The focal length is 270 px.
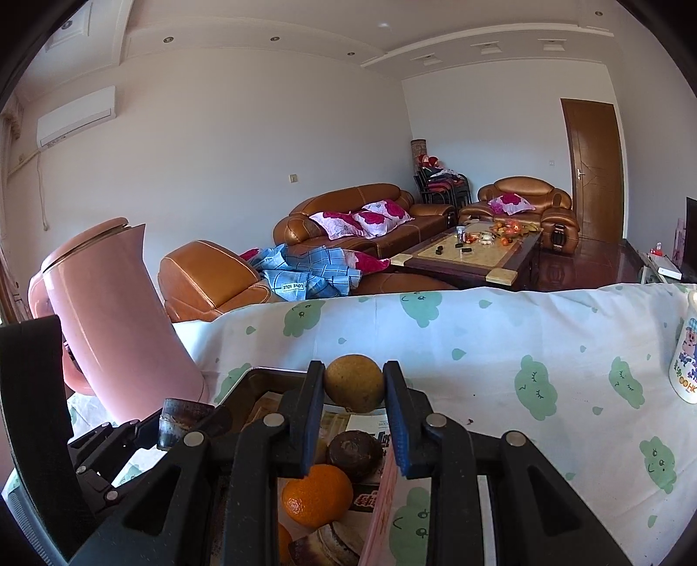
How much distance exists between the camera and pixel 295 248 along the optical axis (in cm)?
223.8

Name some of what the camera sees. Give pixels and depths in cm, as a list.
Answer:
- cloth [501, 339]: 23.6 cm
- round yellow-brown fruit [353, 383]: 10.4 cm

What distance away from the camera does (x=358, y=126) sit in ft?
10.143

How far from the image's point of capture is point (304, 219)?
8.079 ft

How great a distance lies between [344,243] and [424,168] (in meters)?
2.481

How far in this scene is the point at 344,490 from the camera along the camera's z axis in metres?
0.138

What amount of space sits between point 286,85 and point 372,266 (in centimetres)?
249.1

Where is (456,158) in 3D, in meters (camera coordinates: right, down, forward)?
(1.678, -2.258, 3.604)

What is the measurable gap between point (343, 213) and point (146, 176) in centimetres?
200.1

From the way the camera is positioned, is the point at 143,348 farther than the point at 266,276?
No

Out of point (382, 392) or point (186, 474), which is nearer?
point (186, 474)

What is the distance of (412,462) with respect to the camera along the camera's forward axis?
0.065 meters

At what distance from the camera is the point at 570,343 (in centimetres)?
20.6

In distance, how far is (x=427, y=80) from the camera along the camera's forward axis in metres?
3.213

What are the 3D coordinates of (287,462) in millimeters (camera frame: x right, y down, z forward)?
(-18, 47, 65)

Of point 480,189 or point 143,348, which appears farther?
point 480,189

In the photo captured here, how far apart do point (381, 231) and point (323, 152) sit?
1.284 metres

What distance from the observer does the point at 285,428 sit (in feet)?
0.249
